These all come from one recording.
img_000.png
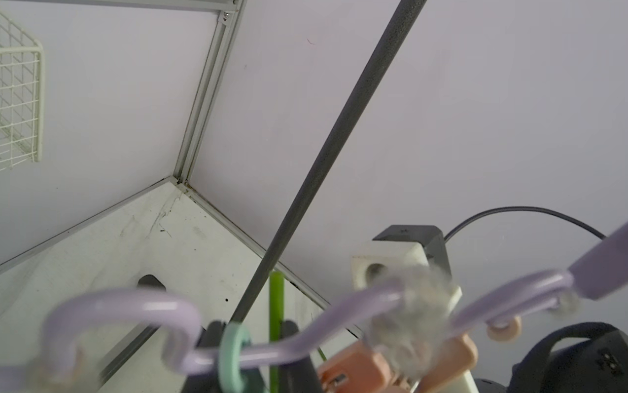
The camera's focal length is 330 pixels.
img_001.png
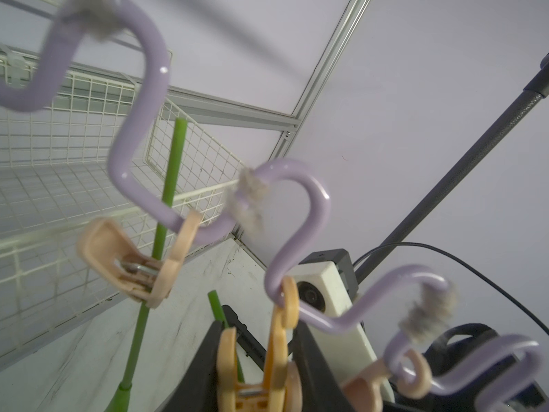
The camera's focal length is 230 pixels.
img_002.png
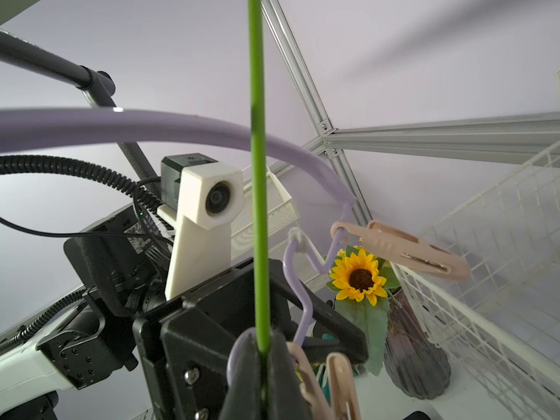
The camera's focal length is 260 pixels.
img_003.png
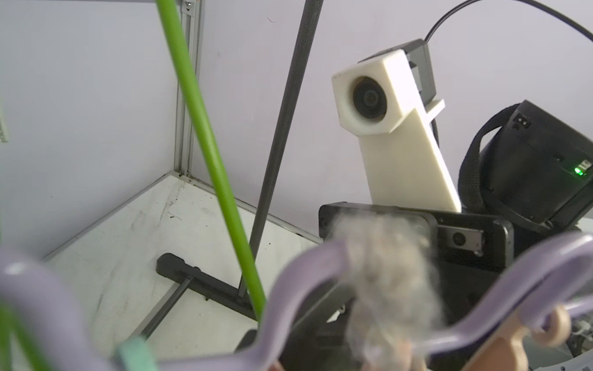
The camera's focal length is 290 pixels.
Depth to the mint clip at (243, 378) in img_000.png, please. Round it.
8 cm
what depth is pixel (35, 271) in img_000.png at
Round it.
44 cm
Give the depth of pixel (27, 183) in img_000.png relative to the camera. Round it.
40 cm
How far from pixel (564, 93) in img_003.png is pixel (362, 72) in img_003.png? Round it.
54 cm
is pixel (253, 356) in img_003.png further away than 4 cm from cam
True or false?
true
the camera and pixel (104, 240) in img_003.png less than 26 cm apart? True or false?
false
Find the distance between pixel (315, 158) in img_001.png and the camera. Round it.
65 cm
